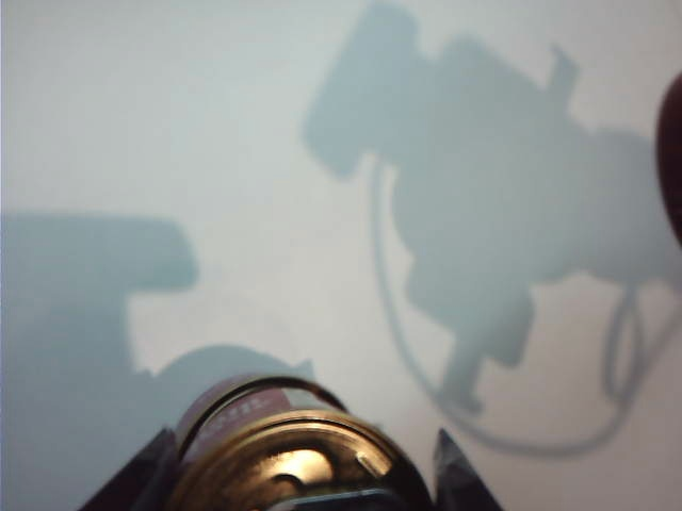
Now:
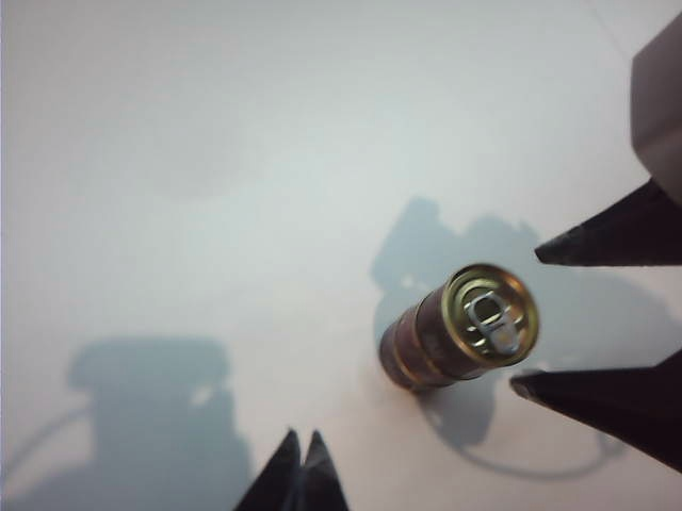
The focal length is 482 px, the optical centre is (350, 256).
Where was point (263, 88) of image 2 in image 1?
out of view
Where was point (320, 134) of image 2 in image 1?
out of view
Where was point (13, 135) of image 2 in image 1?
out of view
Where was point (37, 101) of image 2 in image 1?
out of view
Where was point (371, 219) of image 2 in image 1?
[122, 160]
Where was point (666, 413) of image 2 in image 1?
moved
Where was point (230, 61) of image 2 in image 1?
out of view
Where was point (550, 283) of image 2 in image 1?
[485, 238]
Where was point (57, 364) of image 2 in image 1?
out of view
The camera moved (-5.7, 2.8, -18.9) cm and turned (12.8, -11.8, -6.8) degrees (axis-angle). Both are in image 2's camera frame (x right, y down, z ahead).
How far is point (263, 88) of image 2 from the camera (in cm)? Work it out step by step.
In image 1: out of view, so can't triangulate
Depth by eye ≈ 39.3 cm
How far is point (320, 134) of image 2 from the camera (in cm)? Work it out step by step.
In image 1: out of view, so can't triangulate
Depth by eye ≈ 39.1 cm
